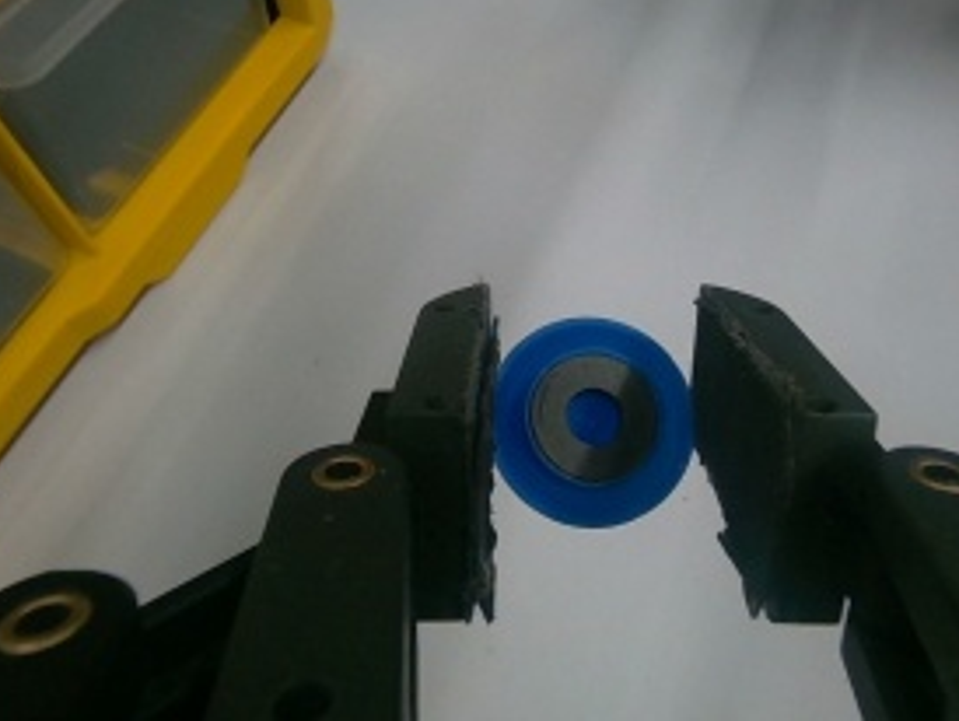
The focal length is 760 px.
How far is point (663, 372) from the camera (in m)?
0.093
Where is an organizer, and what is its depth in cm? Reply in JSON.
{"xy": [15, 155], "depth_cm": 19.8}
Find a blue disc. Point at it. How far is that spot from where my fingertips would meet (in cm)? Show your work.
Where the fingertips would meet: at (593, 351), depth: about 11.4 cm
Blue disc: at (593, 428), depth: about 9.2 cm
Forward = object depth - fingertip depth = 9.2 - 11.4 = -2.2 cm
Right of the fingertips: about -0.2 cm
Down from the fingertips: about 0.8 cm
Distance = sqrt(forward^2 + right^2 + down^2) = sqrt((-2.2)^2 + (-0.2)^2 + 0.8^2) = 2.3 cm
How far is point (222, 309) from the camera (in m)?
0.260
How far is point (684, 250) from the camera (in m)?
0.282
